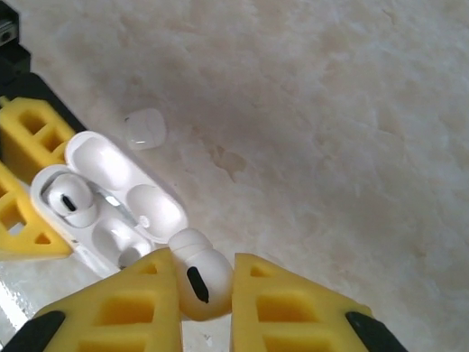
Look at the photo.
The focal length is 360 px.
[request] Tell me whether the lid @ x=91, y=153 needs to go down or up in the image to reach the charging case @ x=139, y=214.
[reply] down
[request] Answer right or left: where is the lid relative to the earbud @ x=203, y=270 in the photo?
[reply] left
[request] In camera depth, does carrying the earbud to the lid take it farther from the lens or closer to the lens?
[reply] farther
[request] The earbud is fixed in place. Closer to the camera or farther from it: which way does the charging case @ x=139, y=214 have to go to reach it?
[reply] closer
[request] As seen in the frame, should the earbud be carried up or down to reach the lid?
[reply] up
